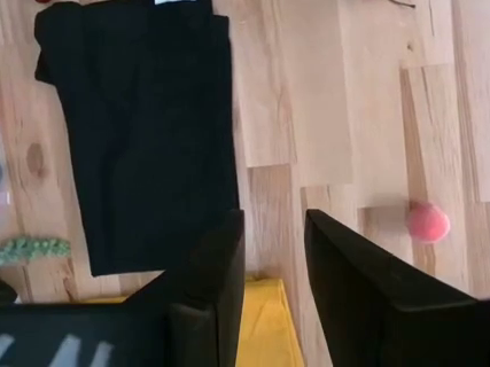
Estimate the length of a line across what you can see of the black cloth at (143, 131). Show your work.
True size ≈ 14.2 cm
Opposite edges: (69, 141), (231, 121)
Size in the image = √((231 − 69)² + (141 − 121)²) = 163 px
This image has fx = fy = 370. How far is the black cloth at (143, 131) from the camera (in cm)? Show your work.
Distance = focal length × true size / size in the image = 370 × 14.2 / 163 = 32.2 cm
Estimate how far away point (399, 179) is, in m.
0.312
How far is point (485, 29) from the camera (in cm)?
29.3
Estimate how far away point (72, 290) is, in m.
0.355
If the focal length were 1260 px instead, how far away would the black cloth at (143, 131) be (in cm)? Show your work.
Distance = focal length × true size / size in the image = 1260 × 14.2 / 163 = 109.8 cm
